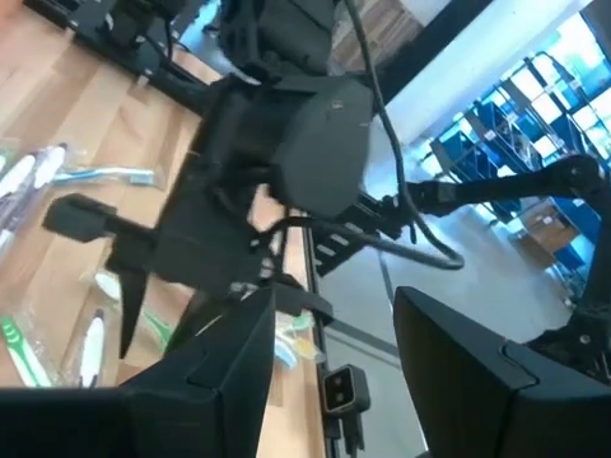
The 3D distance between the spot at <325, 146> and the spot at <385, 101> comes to 0.49 m.
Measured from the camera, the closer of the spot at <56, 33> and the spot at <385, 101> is the spot at <56, 33>.
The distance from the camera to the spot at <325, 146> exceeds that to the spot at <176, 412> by 0.19 m.
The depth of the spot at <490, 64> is 4.21 m.
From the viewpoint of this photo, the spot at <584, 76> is 4.28 m away.
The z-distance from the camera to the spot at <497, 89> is 4.40 m.
